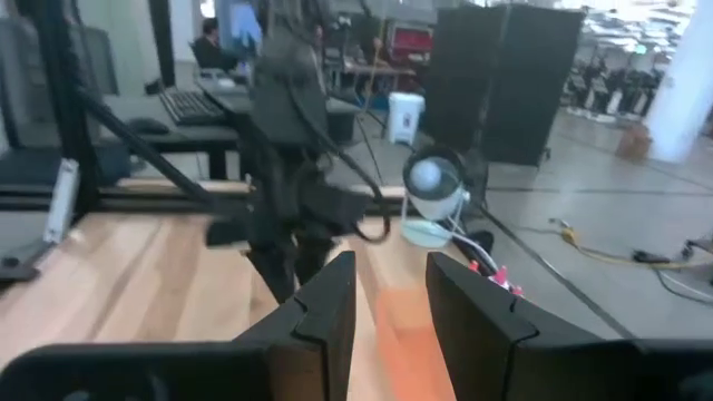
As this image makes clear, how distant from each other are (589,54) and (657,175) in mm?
1843

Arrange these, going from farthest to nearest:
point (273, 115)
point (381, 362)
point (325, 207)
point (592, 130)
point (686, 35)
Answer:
point (592, 130) → point (686, 35) → point (381, 362) → point (325, 207) → point (273, 115)

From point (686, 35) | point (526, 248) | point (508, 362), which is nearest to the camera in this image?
point (508, 362)

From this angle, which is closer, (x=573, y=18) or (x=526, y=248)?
(x=526, y=248)

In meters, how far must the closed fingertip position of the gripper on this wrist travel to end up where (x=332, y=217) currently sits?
0.242

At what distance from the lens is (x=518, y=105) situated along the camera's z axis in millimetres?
3907

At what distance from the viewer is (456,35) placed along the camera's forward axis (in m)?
4.133

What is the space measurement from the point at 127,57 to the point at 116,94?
2.375 metres

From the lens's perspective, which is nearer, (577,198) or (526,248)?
(526,248)

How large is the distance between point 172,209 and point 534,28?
4.020 meters

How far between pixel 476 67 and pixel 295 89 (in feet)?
13.508

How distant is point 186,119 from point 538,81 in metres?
3.801

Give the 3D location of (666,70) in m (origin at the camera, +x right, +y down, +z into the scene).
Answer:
(3.880, -1.660, 4.507)

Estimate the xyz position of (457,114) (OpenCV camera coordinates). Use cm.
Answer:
(118.6, -105.4, 429.3)

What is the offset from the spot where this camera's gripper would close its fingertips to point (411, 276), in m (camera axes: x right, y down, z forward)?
(0.084, 0.109, 0.520)

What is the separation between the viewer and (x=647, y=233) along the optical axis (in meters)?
2.989

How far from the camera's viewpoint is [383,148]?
4455 millimetres

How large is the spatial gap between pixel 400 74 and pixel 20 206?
15.368ft

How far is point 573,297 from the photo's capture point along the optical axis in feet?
6.775

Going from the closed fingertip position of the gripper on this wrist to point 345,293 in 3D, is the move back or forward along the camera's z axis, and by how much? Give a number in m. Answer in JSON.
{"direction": "back", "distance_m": 0.030}

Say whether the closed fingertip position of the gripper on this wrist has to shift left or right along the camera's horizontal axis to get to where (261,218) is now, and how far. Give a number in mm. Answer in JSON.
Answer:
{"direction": "left", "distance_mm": 92}

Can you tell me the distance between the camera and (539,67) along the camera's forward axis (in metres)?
3.769

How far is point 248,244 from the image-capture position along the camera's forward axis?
30.2 cm

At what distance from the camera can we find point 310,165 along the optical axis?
0.339 metres

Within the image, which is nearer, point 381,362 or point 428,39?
point 381,362

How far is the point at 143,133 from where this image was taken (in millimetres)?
966

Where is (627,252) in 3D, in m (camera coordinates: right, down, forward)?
(1.996, 0.363, 2.651)
